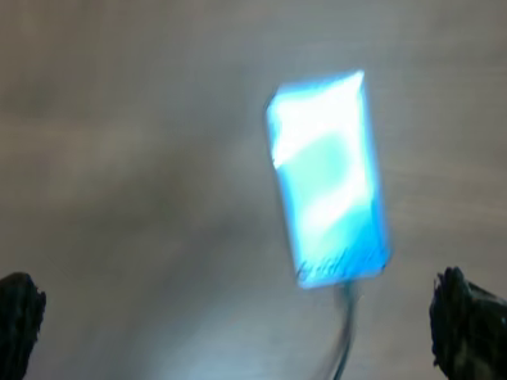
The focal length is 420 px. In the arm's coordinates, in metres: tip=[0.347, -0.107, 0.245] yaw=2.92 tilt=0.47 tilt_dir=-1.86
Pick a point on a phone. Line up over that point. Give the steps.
Phone: at (322, 148)
Where the gripper would land: (229, 194)
Gap right in the image: about 0.076 m
Gap up in the image: about 0.039 m
Image right, in the arm's axes = (cos(yaw), sin(yaw)) = (cos(2.92), sin(2.92)) = (-0.976, 0.220)
Image up, in the arm's axes = (-sin(yaw), cos(yaw)) = (-0.220, -0.976)
Move = gap right * image right + gap up * image up = 0.076 * (-0.976, 0.220) + 0.039 * (-0.220, -0.976) = (-0.083, -0.021) m
Target = tip + move = (0.347, -0.107) + (-0.083, -0.021) = (0.264, -0.128) m
Length of the move = sqrt((-0.083)^2 + (-0.021)^2) = 0.086 m
Lined up already (within 0.02 m)? 0.086 >= 0.02, so no
